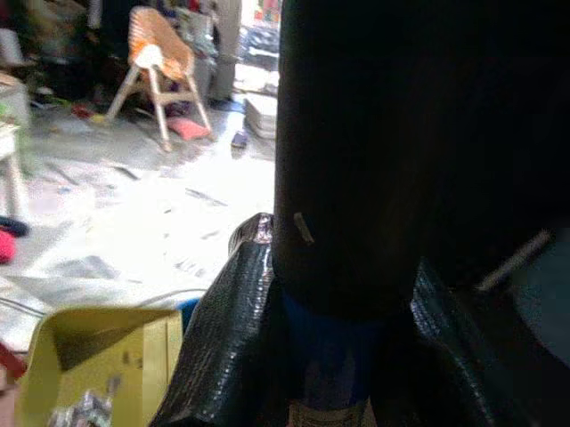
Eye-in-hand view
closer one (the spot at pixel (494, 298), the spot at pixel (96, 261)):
the spot at pixel (494, 298)
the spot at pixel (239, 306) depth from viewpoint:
58 mm
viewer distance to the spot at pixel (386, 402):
65 mm
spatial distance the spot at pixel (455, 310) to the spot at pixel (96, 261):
1434 mm
